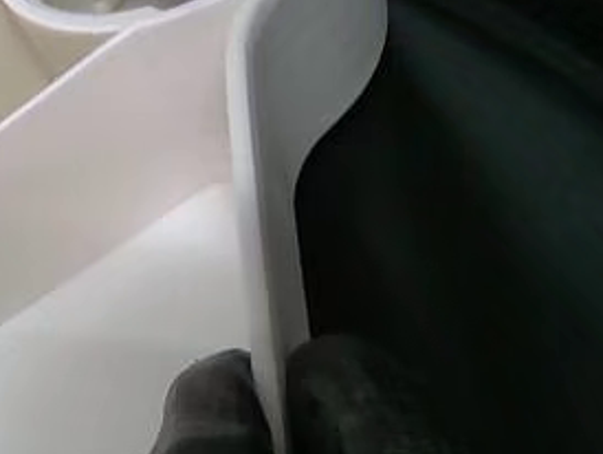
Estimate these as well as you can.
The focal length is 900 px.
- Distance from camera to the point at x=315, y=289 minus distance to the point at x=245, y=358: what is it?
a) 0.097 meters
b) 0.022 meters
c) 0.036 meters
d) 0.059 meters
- c
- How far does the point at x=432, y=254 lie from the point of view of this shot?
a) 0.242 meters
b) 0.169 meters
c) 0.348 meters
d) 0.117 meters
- d
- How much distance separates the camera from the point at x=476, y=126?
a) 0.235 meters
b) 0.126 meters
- b
